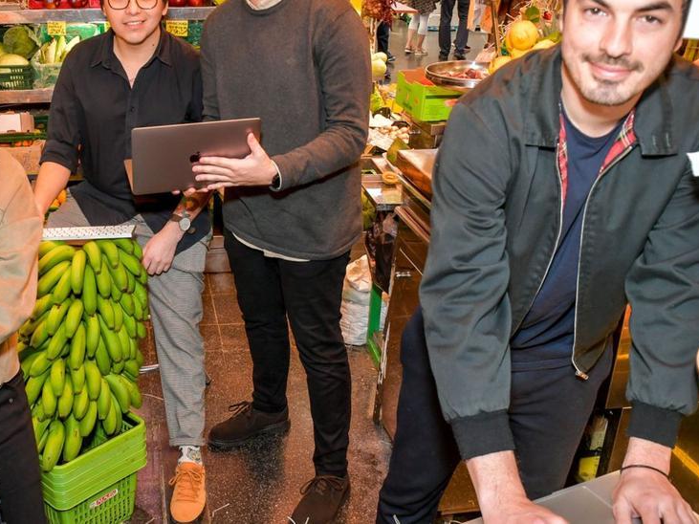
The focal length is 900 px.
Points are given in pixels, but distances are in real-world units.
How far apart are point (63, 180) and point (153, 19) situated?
0.67 m

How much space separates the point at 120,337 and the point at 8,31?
10.1 ft

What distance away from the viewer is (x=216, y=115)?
3026 millimetres

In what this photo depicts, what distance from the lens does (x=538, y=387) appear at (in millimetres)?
2153

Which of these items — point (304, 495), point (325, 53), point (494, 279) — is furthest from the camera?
point (304, 495)

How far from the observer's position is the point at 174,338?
328 centimetres

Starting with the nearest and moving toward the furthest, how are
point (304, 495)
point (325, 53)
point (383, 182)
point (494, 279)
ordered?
1. point (494, 279)
2. point (325, 53)
3. point (304, 495)
4. point (383, 182)

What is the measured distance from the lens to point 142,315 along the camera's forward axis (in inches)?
129

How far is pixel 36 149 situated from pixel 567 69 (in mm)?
3782

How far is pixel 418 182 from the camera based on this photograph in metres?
3.10

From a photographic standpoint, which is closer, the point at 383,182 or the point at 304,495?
the point at 304,495

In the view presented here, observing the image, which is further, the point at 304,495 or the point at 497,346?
the point at 304,495

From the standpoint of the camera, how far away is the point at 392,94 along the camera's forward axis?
5.75 m

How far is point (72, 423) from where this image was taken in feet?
9.54

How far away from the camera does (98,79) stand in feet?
10.0

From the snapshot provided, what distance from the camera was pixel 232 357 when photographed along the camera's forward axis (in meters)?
4.46

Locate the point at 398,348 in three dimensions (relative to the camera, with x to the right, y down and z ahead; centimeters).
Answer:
(19, 34, 354)

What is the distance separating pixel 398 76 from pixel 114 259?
1.55m

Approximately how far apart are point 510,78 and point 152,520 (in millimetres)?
2206

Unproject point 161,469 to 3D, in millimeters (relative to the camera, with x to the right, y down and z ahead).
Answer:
(-757, 834, 3565)

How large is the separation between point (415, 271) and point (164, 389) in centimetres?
104

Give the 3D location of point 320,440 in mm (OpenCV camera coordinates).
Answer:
(-107, 652, 3300)

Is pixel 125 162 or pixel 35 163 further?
pixel 35 163
